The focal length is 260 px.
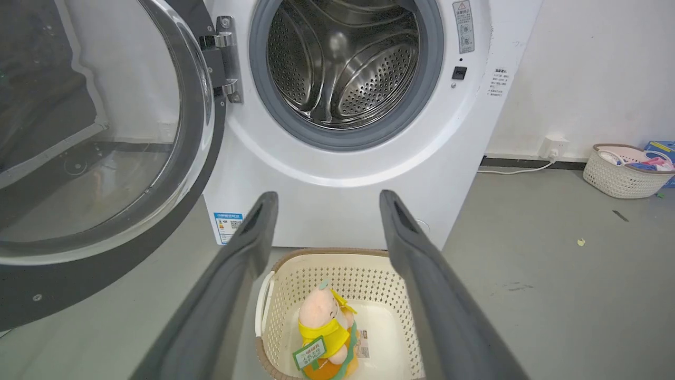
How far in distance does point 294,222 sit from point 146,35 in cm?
45.1

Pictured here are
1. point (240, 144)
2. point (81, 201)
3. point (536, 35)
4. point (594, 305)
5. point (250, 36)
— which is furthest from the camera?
point (536, 35)

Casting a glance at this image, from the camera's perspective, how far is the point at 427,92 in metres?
0.473

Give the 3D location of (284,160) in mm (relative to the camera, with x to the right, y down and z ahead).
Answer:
(-106, -50, 548)

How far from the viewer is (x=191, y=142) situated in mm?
339

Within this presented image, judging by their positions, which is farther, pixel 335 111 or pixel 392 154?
pixel 335 111

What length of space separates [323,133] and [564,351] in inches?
27.22

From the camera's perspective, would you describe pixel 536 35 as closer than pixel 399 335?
No

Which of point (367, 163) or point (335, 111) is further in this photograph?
point (335, 111)

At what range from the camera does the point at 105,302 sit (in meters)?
0.558

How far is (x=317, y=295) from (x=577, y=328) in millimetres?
620

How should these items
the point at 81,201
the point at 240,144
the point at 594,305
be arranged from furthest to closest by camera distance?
the point at 594,305, the point at 240,144, the point at 81,201

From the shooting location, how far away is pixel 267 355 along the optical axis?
36.3cm

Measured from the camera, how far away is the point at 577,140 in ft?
3.577

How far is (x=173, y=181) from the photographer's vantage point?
337 millimetres

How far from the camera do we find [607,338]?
53.1 centimetres

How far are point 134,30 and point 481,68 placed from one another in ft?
1.658

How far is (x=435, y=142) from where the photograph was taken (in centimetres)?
52.1

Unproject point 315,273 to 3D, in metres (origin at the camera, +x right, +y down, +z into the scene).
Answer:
(-0.039, 0.191, 0.544)

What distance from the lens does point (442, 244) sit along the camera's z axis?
2.230ft

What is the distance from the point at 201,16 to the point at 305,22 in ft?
1.395

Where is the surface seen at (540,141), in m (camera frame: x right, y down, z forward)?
(0.909, -0.187, 1.094)

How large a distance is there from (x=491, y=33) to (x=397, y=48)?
0.358 meters
